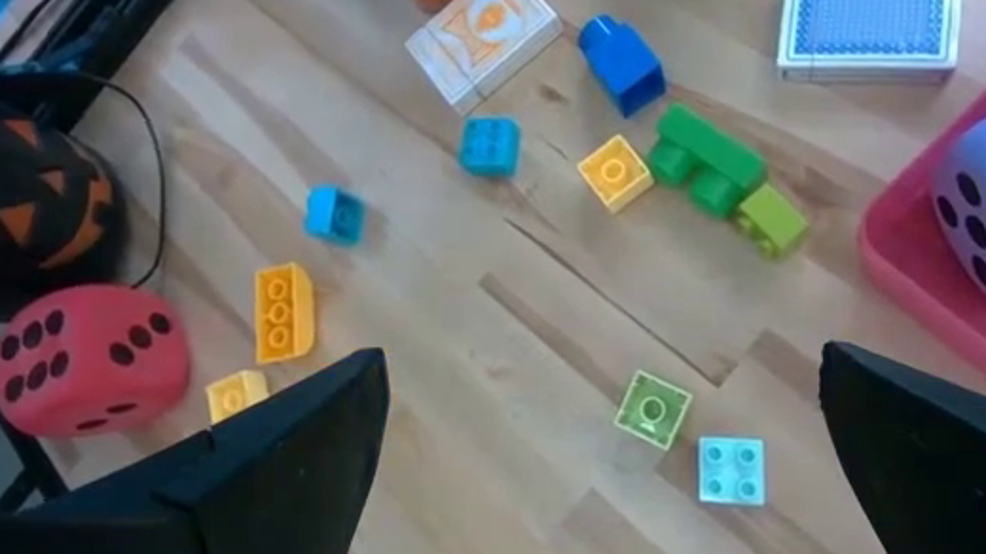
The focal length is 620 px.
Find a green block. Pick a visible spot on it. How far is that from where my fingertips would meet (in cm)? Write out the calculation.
Where the fingertips would meet: pixel (620, 379), depth ≈ 10.9 cm
Green block: pixel (653, 408), depth ≈ 33.0 cm
Ahead = object depth − fingertip depth = 33.0 − 10.9 = 22.1 cm
Right of the fingertips ≈ 3.9 cm
Down from the fingertips ≈ 5.3 cm
Distance = √(ahead² + right² + down²) = √(22.1² + 3.9² + 5.3²) = 23.1 cm
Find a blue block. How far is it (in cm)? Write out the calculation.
Location: (624, 63)
Opposite edges: (594, 18), (649, 101)
Size in the image = √((649 − 594)² + (101 − 18)²) = 100 px
Physical size ≈ 6.2 cm
Distance from the camera = focal length × physical size / size in the image = 620 × 6.2 / 100 = 38.4 cm
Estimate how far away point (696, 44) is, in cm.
38.7
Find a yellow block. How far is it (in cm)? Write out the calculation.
Location: (615, 173)
Opposite edges: (597, 149), (634, 197)
Size in the image = √((634 − 597)² + (197 − 149)²) = 61 px
Physical size ≈ 3.7 cm
Distance from the camera = focal length × physical size / size in the image = 620 × 3.7 / 61 = 37.6 cm
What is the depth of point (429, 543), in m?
0.37
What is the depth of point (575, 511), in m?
0.35
